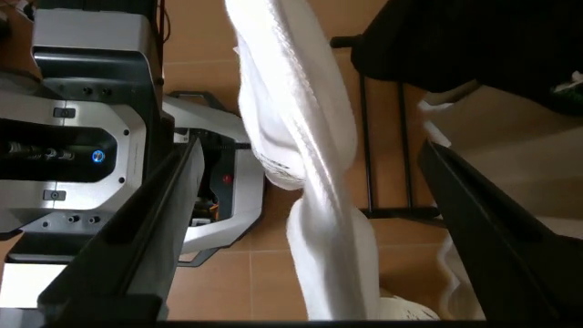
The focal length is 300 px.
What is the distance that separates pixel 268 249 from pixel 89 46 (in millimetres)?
995

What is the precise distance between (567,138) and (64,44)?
92.2 centimetres

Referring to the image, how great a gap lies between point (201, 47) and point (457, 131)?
110.4 cm

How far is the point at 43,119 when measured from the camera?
1.165ft

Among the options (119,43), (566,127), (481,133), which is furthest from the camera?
(481,133)

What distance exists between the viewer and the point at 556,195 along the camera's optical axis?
2.311 ft

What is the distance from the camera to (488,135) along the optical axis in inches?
36.95

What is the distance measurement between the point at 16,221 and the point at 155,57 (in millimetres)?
257

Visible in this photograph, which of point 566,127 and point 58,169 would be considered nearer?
point 58,169

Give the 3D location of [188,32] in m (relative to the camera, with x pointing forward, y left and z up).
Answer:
(1.296, 0.443, 0.582)

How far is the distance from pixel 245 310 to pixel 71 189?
1018 millimetres

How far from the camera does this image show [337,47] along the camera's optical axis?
126.0cm

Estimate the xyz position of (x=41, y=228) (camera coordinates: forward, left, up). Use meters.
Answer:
(0.377, 0.317, -0.080)

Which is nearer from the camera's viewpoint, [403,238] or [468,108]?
[468,108]

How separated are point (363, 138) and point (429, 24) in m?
0.738

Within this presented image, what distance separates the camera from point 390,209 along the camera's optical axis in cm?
120.6

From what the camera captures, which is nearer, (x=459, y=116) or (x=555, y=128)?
(x=555, y=128)

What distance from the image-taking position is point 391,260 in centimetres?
119.5

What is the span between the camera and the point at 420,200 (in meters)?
1.212

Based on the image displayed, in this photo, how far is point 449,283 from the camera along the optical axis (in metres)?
1.176

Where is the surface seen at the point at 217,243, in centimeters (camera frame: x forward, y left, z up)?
(98.6, 23.9, -26.0)

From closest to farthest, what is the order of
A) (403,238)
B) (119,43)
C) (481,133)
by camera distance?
(119,43) → (481,133) → (403,238)

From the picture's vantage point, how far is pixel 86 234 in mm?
388
